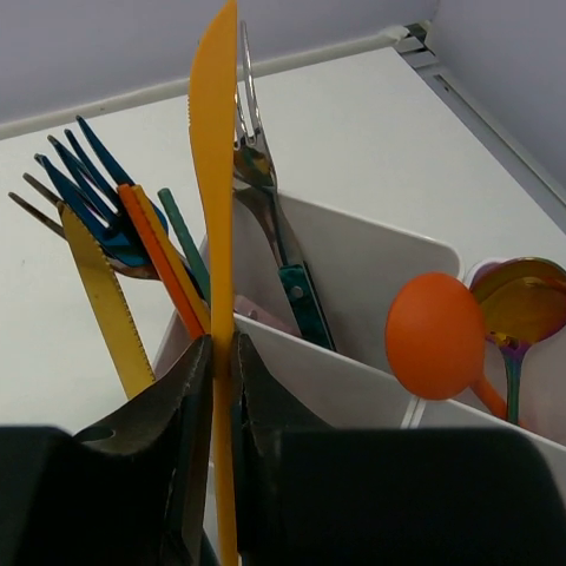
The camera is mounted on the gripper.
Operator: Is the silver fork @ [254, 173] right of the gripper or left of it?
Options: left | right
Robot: right
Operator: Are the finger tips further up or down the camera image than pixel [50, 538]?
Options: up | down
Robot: up
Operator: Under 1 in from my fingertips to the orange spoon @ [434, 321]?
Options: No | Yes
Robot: No
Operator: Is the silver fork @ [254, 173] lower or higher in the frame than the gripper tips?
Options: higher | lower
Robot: higher
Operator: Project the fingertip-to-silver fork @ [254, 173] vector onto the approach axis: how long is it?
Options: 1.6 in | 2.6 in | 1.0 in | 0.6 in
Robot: 2.6 in
